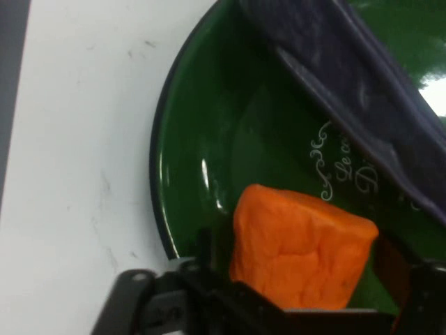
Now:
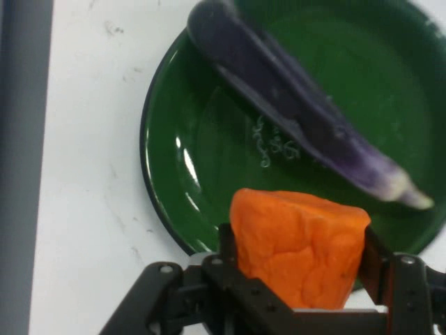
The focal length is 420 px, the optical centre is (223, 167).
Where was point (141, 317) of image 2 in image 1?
on the gripper
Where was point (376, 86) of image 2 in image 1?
out of view
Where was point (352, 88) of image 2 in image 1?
out of view
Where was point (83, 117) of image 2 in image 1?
[70, 103]
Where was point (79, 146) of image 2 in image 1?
[61, 144]
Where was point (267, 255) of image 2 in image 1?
moved
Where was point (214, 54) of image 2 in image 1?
[277, 30]
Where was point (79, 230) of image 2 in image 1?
[53, 261]
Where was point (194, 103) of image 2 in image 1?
[229, 99]
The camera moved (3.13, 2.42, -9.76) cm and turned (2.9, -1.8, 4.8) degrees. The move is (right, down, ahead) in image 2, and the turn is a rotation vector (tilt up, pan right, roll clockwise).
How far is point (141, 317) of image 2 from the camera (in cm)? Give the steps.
In image 1: it moves with the camera, so can't triangulate
Depth by eye ≈ 10.4 cm
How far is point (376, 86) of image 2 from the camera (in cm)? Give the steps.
In image 1: out of view, so can't triangulate
Depth by eye ≈ 30.6 cm
